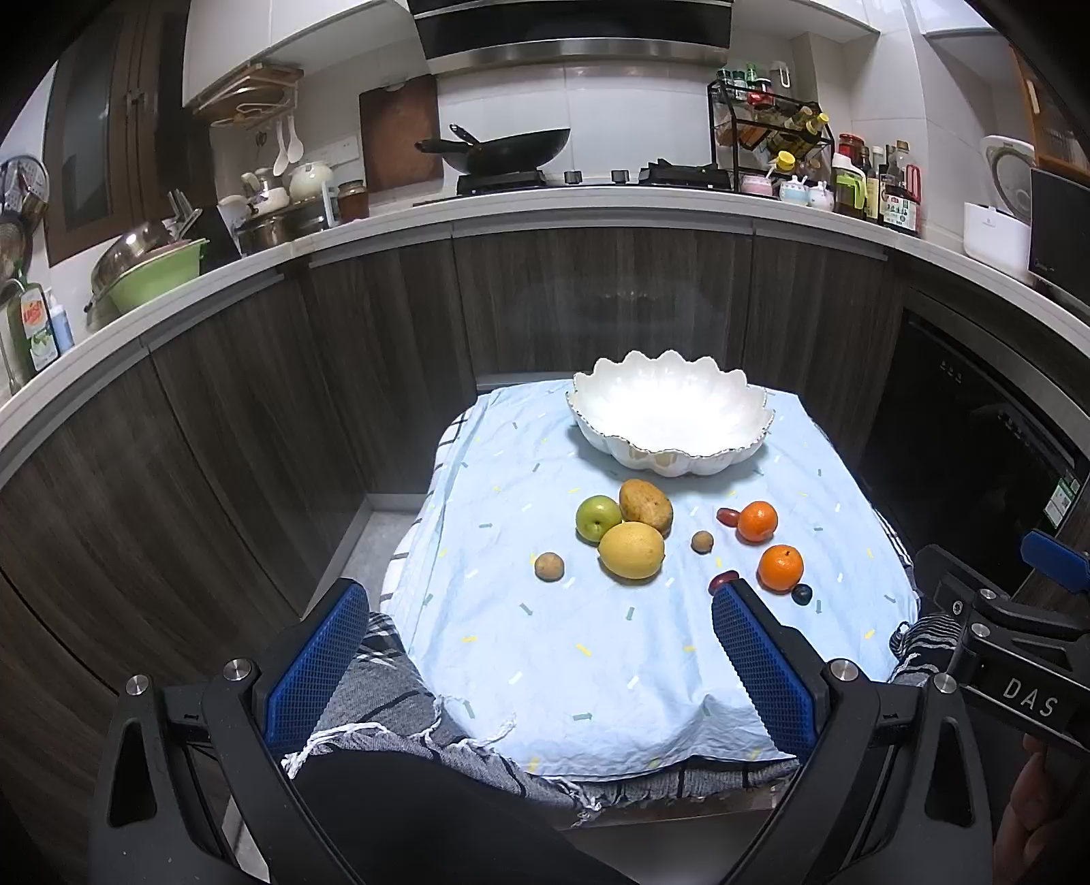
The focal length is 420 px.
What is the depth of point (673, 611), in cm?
34.4
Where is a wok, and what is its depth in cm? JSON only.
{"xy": [528, 152], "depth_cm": 76.9}
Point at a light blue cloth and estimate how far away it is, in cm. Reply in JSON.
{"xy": [611, 677], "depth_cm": 29.9}
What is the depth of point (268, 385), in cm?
70.6
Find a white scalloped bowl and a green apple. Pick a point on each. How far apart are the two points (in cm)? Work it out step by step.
White scalloped bowl: pixel (672, 416), depth ~ 60.4 cm
Green apple: pixel (599, 511), depth ~ 40.8 cm
Gap across the image ~ 18.2 cm
Depth gap = 60.4 - 40.8 = 19.6 cm
Total distance = sqrt(gap across the image**2 + depth gap**2) = sqrt(18.2**2 + 19.6**2) = 26.7 cm
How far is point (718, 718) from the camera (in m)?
0.260
